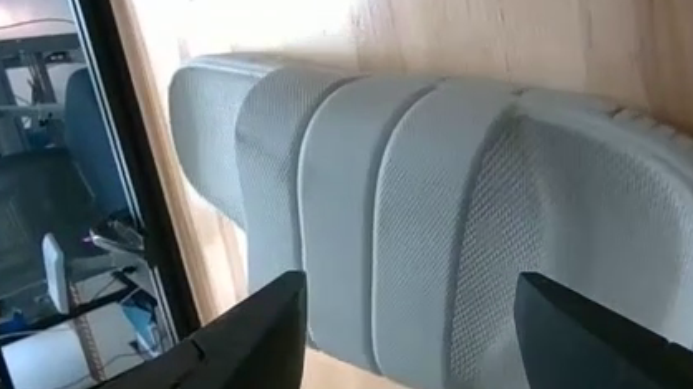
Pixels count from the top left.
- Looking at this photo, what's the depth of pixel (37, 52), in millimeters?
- approx. 2669 millimeters
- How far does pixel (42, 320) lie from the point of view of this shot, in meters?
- approx. 2.751 meters
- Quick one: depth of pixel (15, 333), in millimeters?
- approx. 2665 millimeters
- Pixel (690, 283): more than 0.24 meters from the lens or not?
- no
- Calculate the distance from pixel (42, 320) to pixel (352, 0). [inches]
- approx. 120.3 inches
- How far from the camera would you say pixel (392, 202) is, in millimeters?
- approx. 136 millimeters
